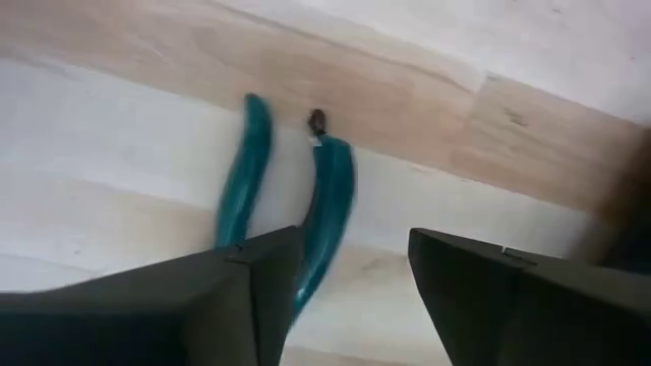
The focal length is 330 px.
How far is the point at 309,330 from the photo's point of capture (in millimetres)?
171

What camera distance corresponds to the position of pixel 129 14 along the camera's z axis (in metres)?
0.115

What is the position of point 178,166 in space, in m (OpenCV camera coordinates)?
(-0.060, -0.008, 0.135)

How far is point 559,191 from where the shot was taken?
0.504ft

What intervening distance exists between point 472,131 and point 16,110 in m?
0.179

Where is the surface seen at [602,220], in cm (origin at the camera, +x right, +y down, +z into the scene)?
(13.6, 1.7, 16.1)

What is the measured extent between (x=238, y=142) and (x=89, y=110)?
5.7 cm

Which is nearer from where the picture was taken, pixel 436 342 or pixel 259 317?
pixel 259 317

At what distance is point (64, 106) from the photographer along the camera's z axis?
124 mm

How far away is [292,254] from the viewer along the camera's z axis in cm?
9.4

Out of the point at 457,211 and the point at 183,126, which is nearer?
the point at 183,126

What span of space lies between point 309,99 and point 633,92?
13.7cm

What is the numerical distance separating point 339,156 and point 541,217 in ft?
0.343

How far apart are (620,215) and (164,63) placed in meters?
0.217

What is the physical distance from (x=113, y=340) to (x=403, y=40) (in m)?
0.126

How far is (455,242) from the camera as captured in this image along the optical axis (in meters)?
0.087

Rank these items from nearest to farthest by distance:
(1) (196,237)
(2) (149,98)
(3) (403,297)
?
(2) (149,98)
(1) (196,237)
(3) (403,297)

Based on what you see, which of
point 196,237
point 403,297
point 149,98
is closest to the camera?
point 149,98

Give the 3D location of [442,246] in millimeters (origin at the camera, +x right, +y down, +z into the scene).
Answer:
(32, 16, 90)

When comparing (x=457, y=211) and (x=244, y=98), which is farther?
(x=457, y=211)

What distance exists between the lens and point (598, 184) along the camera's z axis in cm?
15.4

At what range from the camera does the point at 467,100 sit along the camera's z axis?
0.442 feet

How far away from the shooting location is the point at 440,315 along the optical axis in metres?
0.092
